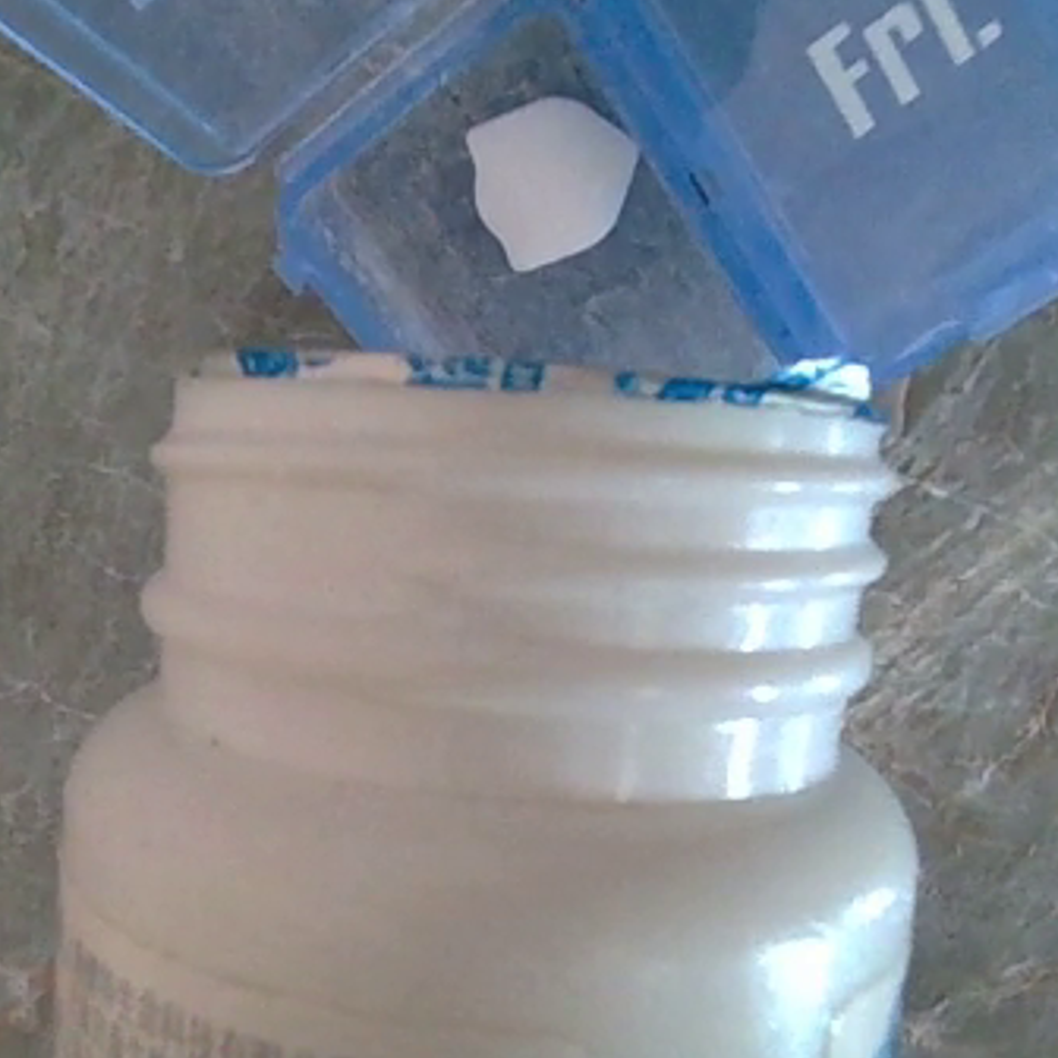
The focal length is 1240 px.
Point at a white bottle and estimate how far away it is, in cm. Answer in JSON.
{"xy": [489, 880], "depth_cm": 5.0}
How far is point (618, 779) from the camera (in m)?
0.053
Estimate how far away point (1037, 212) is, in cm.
8.7
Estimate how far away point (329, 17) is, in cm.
8.1
